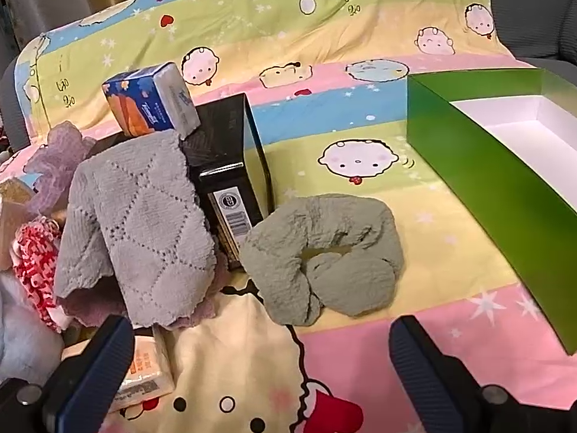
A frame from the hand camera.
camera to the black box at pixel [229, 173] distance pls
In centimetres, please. 20.7 cm
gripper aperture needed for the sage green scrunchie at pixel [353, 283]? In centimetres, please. 9.7 cm
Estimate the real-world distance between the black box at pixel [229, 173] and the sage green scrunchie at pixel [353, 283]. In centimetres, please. 9.6 cm
